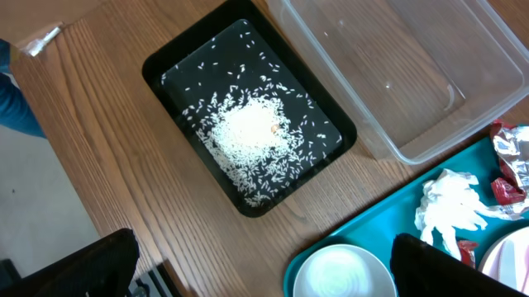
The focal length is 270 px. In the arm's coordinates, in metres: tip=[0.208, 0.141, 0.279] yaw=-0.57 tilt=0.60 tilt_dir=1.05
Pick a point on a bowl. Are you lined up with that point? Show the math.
Bowl: at (342, 271)
Where the gripper would land if lowered straight down: (269, 201)
Gap right in the picture ≈ 0.098 m
Gap up in the picture ≈ -0.092 m
Picture right, in the arm's axes = (cos(yaw), sin(yaw)) = (cos(-0.57), sin(-0.57)) = (0.842, -0.540)
Picture up, in the arm's axes = (-sin(yaw), cos(yaw)) = (0.540, 0.842)
Move = gap right × picture right + gap up × picture up = 0.098 × (0.842, -0.540) + (-0.092) × (0.540, 0.842) = (0.033, -0.130) m
Target = tip + move = (0.208, 0.141) + (0.033, -0.130) = (0.241, 0.011) m
Distance to move = √(0.033² + (-0.130)²) = 0.134 m
Lined up (within 0.02 m)? 0.134 ≥ 0.02, so no
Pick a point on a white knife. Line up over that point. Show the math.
White knife: at (507, 261)
Where the gripper would land if lowered straight down: (269, 201)
Gap right in the picture ≈ 0.305 m
Gap up in the picture ≈ -0.070 m
Picture right, in the arm's axes = (cos(yaw), sin(yaw)) = (cos(-0.57), sin(-0.57)) = (0.842, -0.540)
Picture up, in the arm's axes = (-sin(yaw), cos(yaw)) = (0.540, 0.842)
Move = gap right × picture right + gap up × picture up = 0.305 × (0.842, -0.540) + (-0.070) × (0.540, 0.842) = (0.219, -0.224) m
Target = tip + move = (0.208, 0.141) + (0.219, -0.224) = (0.427, -0.083) m
Distance to move = √(0.219² + (-0.224)²) = 0.313 m
Already lined up (within 0.02 m)? 0.313 ≥ 0.02, so no
